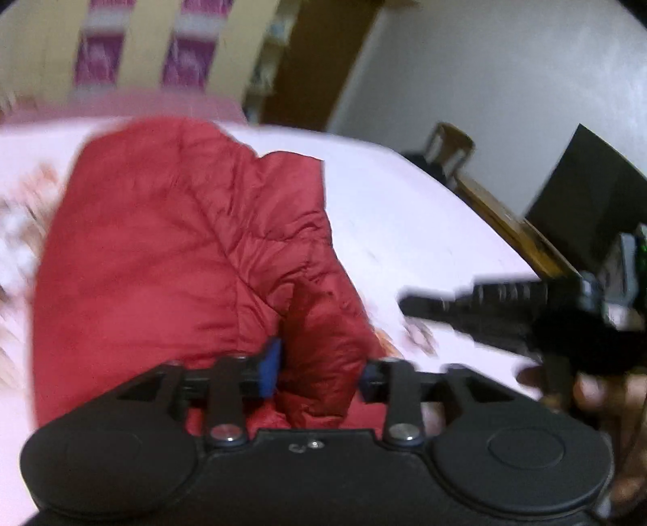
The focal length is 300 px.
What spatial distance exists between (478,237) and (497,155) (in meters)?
1.486

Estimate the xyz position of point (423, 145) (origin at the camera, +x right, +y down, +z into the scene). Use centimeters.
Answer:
(83.3, -98.1, 207.7)

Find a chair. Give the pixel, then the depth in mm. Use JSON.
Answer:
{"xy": [449, 142], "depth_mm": 1855}

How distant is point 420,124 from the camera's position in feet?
6.809

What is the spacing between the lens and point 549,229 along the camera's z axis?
3.926ft

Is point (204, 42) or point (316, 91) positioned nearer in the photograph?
point (204, 42)

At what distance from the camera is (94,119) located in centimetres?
93.9

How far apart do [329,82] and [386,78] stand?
1.892 feet

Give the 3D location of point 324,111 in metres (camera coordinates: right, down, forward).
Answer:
(0.097, -1.642, 2.777)

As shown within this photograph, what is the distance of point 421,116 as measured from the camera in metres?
2.053

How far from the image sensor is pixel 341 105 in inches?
109.73

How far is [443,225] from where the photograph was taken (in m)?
0.520

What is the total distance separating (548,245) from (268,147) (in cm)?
148.6

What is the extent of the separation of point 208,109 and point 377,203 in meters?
1.350

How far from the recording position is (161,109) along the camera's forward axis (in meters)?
1.193

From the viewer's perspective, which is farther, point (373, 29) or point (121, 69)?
point (373, 29)

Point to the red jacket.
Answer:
(170, 259)

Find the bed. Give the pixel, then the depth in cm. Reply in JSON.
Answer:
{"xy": [404, 227], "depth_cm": 44.5}

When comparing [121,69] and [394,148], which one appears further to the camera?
[394,148]

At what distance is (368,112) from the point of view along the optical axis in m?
2.526
